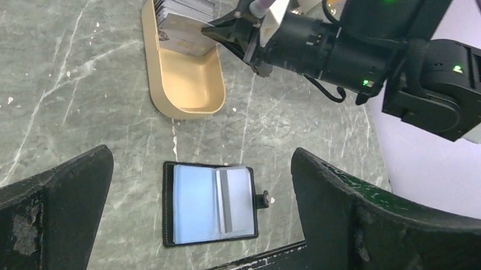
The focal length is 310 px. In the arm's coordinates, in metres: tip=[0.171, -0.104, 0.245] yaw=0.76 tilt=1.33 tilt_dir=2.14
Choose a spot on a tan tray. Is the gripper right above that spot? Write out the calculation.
Tan tray: at (185, 76)
Going straight down, the gripper lands at: (69, 196)
Error right in the image ≈ 0.130 m
Error up in the image ≈ 0.184 m
Image right, in the arm's axes = (cos(yaw), sin(yaw)) = (cos(0.76), sin(0.76)) = (0.725, 0.689)
Image up, in the arm's axes = (-sin(yaw), cos(yaw)) = (-0.689, 0.725)
Move = error right × image right + error up × image up = 0.130 × (0.725, 0.689) + 0.184 × (-0.689, 0.725) = (-0.033, 0.223) m
Goal = tip + move = (0.171, -0.104) + (-0.033, 0.223) = (0.138, 0.119) m
Length of the move = √((-0.033)² + 0.223²) = 0.225 m
Lined up (within 0.02 m)? 0.225 ≥ 0.02, so no
